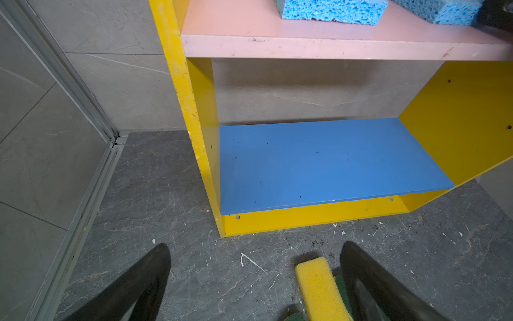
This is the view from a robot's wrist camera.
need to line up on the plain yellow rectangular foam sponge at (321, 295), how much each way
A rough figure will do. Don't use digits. Right: thirteen centimetres; down: thirty centimetres
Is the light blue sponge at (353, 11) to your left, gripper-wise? Nope
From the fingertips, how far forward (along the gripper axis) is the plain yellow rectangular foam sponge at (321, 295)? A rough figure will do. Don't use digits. Thirteen centimetres
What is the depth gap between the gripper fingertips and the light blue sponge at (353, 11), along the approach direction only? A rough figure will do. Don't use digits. Ten centimetres
